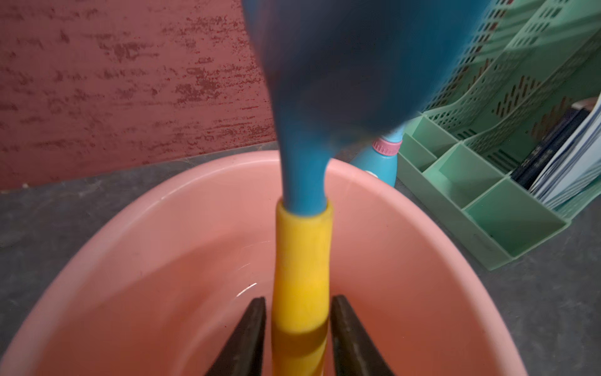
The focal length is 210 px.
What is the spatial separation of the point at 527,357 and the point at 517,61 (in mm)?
497

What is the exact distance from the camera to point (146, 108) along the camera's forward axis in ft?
1.104

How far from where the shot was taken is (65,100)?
0.291 m

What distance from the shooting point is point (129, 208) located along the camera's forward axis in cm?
11.9

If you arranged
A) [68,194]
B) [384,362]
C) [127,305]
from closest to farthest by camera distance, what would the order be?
[384,362] < [127,305] < [68,194]

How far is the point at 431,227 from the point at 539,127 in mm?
543

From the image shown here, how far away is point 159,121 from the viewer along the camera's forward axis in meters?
0.359

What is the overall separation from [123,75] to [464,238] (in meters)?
0.560

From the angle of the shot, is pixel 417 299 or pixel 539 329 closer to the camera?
pixel 417 299

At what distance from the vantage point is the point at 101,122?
0.327m

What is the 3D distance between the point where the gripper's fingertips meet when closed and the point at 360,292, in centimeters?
10.6

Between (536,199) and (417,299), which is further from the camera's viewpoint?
(536,199)

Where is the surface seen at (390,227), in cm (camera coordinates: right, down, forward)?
(6.5, 2.7, 14.8)

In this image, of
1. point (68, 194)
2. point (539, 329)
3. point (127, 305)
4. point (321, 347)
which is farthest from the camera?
point (68, 194)

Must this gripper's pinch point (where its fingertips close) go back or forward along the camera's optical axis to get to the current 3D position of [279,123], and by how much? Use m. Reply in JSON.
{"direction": "back", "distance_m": 0.030}

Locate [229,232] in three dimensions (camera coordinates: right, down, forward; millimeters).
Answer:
(-59, 37, 182)

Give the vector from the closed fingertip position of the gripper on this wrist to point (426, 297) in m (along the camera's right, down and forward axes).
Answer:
(0.081, 0.015, 0.038)

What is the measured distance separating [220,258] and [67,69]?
312 mm

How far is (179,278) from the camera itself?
161 millimetres

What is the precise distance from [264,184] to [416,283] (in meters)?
0.124

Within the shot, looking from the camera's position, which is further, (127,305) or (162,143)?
(162,143)

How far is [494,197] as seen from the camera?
1.092 ft

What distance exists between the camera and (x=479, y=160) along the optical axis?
0.338m

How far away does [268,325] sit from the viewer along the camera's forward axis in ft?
0.571

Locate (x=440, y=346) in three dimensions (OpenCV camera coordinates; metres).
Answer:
(0.082, 0.086, 0.122)

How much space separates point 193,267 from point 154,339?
4.7 cm

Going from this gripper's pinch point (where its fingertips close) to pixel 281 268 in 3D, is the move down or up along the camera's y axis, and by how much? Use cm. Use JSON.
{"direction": "up", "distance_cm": 2.2}
